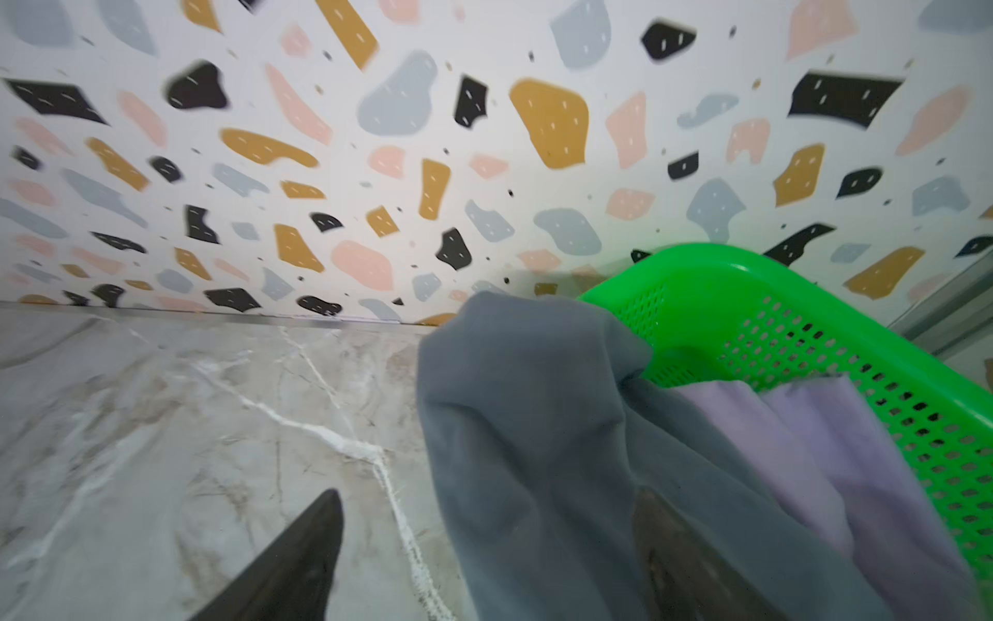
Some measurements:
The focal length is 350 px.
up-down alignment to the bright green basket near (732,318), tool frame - down 4.4 centimeters
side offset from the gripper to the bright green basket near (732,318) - right 19.6 centimeters
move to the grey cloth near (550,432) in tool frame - right 3.5 centimeters / down 5.4 centimeters / forward 7.8 centimeters
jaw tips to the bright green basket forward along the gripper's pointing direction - 17.9 centimeters
